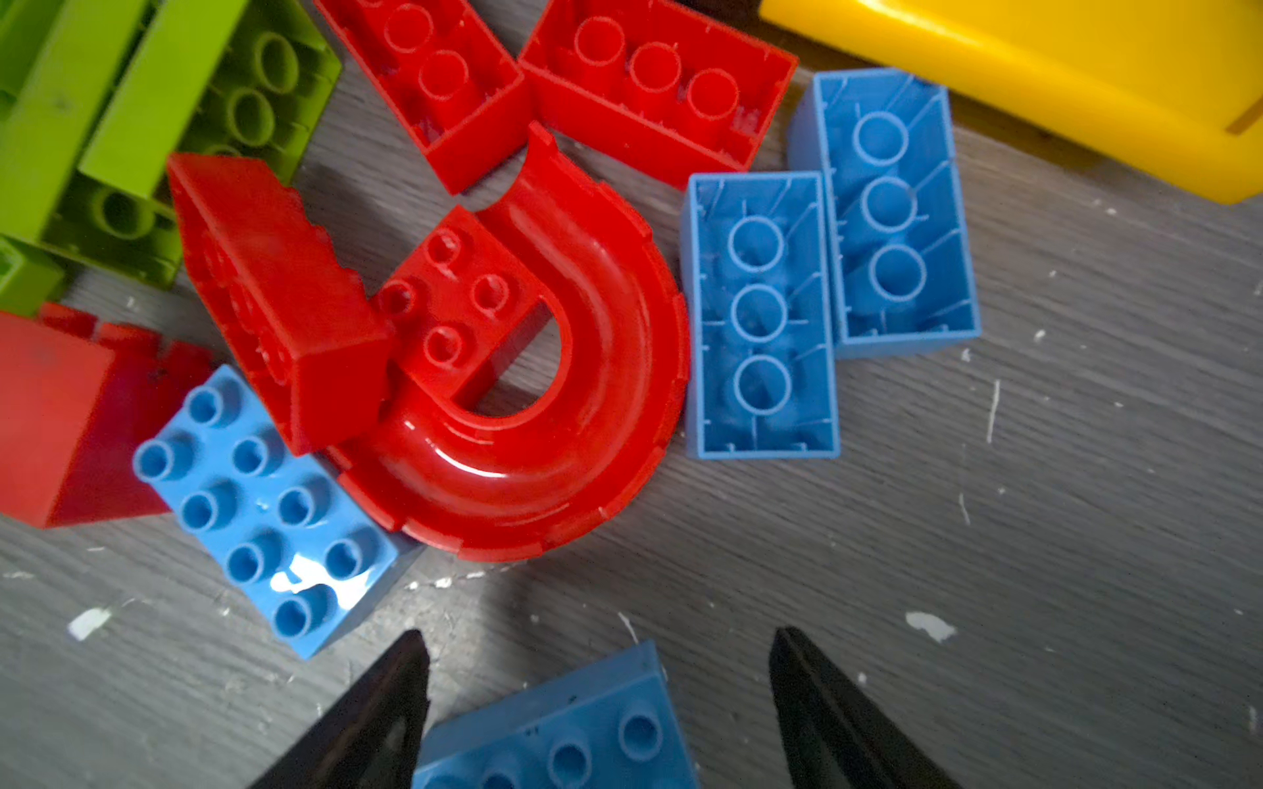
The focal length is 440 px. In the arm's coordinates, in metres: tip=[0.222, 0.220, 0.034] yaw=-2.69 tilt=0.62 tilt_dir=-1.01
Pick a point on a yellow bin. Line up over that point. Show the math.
Yellow bin: pixel (1115, 61)
Where the gripper would land: (607, 611)
Offset right in the picture ≈ 0.110 m
Offset up in the picture ≈ 0.114 m
Picture right, in the arm's axes = (cos(yaw), sin(yaw)) = (cos(-2.69), sin(-2.69)) = (-0.900, -0.436)
Picture up, in the arm's axes = (-sin(yaw), cos(yaw)) = (0.436, -0.900)
Move = offset right × picture right + offset up × picture up = 0.110 × (-0.900, -0.436) + 0.114 × (0.436, -0.900) = (-0.049, -0.151) m
Target = tip + move = (0.222, 0.220) + (-0.049, -0.151) = (0.173, 0.069) m
Length of the move = √((-0.049)² + (-0.151)²) = 0.159 m
Lined up to begin with (within 0.02 m)? 0.159 ≥ 0.02, so no
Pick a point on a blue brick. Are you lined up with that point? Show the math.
Blue brick: pixel (309, 557)
Where the gripper would land: (607, 611)
Offset right in the picture ≈ -0.069 m
Offset up in the picture ≈ 0.017 m
Picture right, in the arm's axes = (cos(yaw), sin(yaw)) = (cos(-2.69), sin(-2.69)) = (-0.900, -0.436)
Picture up, in the arm's axes = (-sin(yaw), cos(yaw)) = (0.436, -0.900)
Move = offset right × picture right + offset up × picture up = -0.069 × (-0.900, -0.436) + 0.017 × (0.436, -0.900) = (0.070, 0.015) m
Target = tip + move = (0.222, 0.220) + (0.070, 0.015) = (0.292, 0.235) m
Length of the move = √(0.070² + 0.015²) = 0.072 m
Lined up (within 0.02 m)? 0.072 ≥ 0.02, so no
